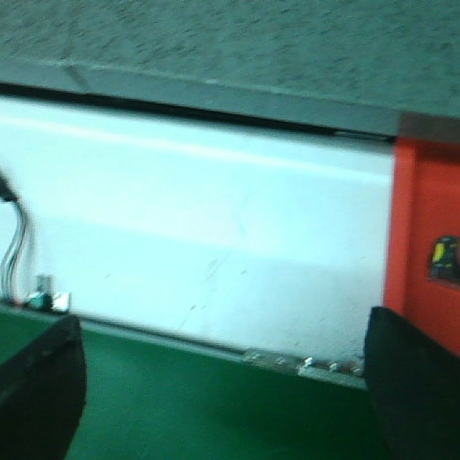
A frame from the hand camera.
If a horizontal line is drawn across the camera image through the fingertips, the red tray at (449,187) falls above it.
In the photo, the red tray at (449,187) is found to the right of the gripper.
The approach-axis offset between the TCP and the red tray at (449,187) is 9.4 inches.
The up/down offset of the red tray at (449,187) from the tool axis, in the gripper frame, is 1.2 inches down.
